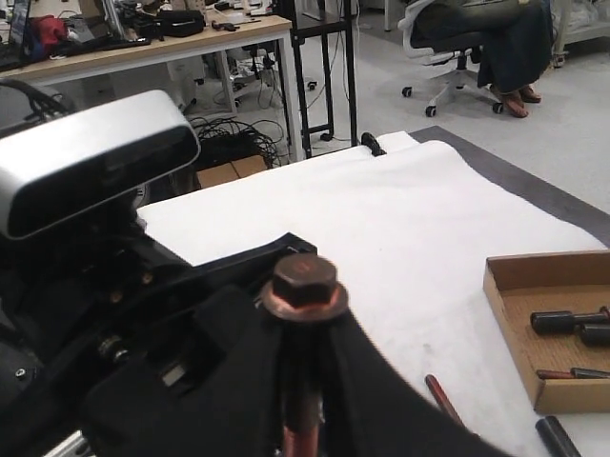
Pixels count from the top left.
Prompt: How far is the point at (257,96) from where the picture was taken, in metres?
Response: 3.138 m or so.

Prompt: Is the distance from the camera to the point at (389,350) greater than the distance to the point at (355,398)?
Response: Yep.

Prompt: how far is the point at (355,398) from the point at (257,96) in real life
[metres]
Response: It's about 3.179 m.

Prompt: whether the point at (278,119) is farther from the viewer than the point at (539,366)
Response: Yep.

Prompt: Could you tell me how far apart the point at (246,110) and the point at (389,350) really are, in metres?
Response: About 2.652 m.

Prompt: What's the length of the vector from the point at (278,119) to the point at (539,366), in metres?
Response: Somewhere around 2.473 m.

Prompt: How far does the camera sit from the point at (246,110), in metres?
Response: Estimated at 2.946 m.

